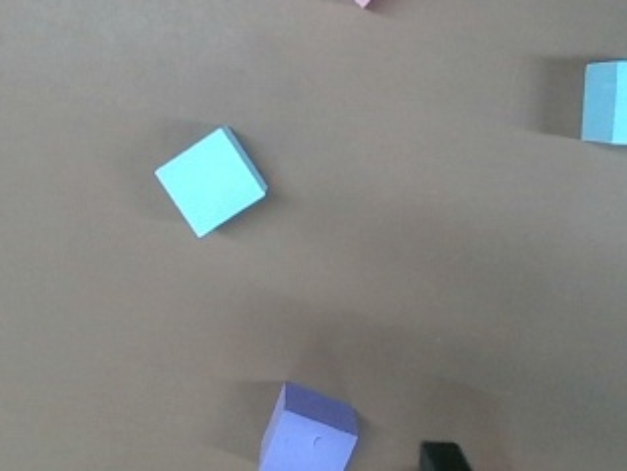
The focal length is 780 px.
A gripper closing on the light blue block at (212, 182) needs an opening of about 6.3 centimeters.
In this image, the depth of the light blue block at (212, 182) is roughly 57.9 centimeters.
